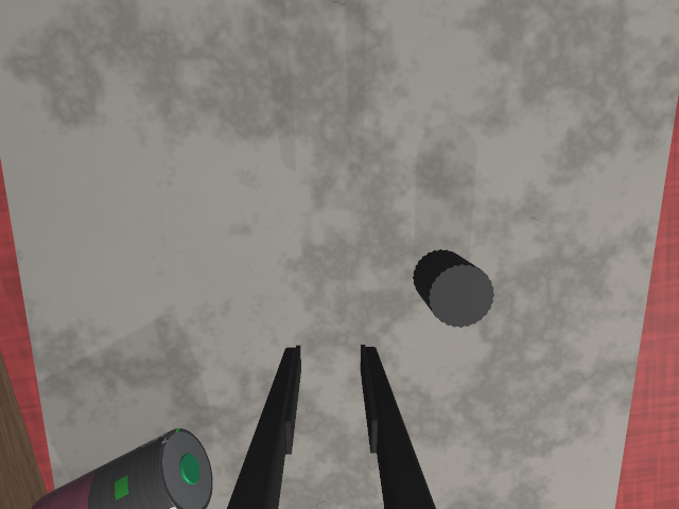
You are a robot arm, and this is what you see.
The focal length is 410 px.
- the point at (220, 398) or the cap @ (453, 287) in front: the cap @ (453, 287)
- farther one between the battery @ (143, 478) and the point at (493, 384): the point at (493, 384)
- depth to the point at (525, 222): 6.3 inches
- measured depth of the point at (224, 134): 6.0 inches
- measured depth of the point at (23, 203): 6.1 inches
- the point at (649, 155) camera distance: 6.2 inches
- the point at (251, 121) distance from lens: 5.9 inches
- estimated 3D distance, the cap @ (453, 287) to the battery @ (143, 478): 5.1 inches
